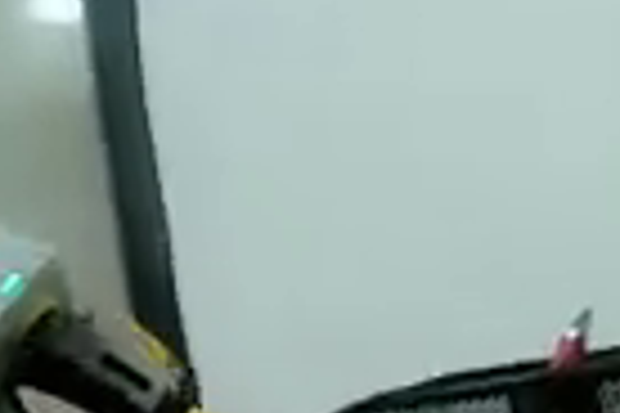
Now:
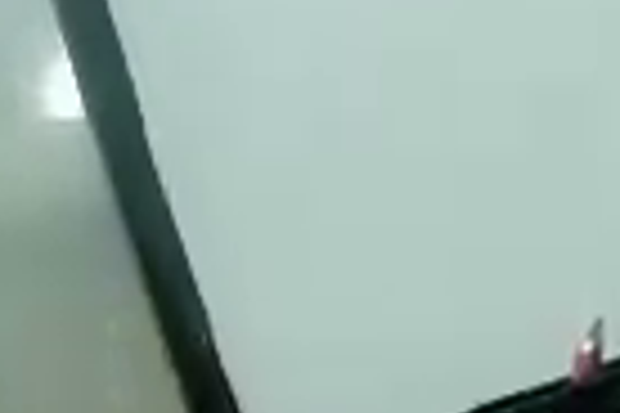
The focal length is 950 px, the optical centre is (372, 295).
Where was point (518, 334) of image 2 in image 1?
[466, 311]
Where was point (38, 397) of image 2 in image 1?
out of view
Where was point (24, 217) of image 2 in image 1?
[2, 111]
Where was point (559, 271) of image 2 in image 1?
[533, 254]
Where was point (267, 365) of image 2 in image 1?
[220, 299]
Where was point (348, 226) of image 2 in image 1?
[327, 174]
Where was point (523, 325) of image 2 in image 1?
[487, 301]
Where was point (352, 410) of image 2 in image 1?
[299, 358]
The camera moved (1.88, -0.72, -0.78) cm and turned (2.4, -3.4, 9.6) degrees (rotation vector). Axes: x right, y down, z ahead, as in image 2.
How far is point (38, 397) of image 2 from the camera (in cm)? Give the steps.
Same point in image 1: out of view, so can't triangulate
Depth ≈ 105.2 cm
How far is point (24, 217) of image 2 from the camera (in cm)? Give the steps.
Same point in image 1: (2, 111)
Lens distortion: too large to triangulate
Depth ≈ 110.7 cm
